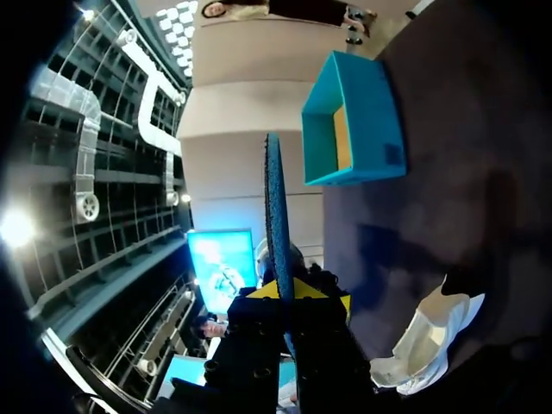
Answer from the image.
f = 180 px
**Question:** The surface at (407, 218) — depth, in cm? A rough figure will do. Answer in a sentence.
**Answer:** Along the camera's viewing axis, the surface at (407, 218) is 33 cm out.

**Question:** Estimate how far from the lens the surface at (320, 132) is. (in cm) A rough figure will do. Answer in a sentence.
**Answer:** Measured from the camera, the surface at (320, 132) is 65 cm away.

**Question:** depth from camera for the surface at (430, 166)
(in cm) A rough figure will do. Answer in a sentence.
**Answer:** The depth of the surface at (430, 166) is 25 cm.

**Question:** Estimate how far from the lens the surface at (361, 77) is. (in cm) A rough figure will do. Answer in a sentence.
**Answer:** The surface at (361, 77) sits 29 cm from the camera.

